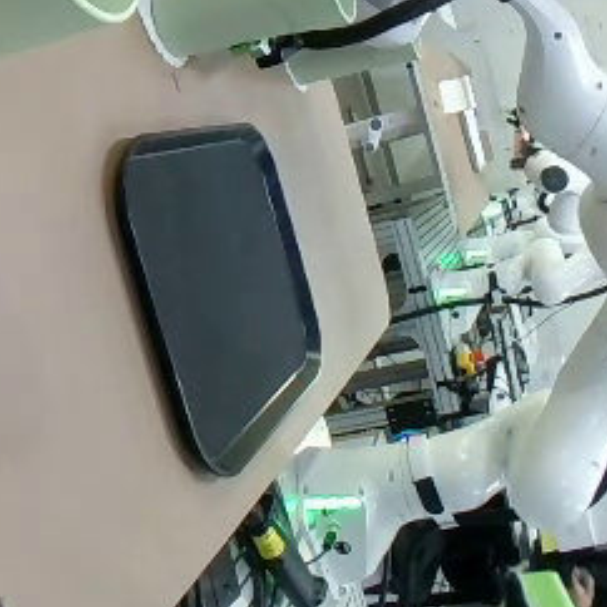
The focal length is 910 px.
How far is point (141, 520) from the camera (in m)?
0.560
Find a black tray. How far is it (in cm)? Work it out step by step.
Pixel: (206, 224)
Edges: (180, 134), (264, 439)
Size in pixels = sqrt((264 - 180)**2 + (439 - 134)**2) = 316 px
Real size ~ 26.1 cm
Depth = focal length * real size / size in pixels = 910 * 26.1 / 316 = 75.2 cm
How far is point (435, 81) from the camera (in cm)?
255.1
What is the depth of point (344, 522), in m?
1.176
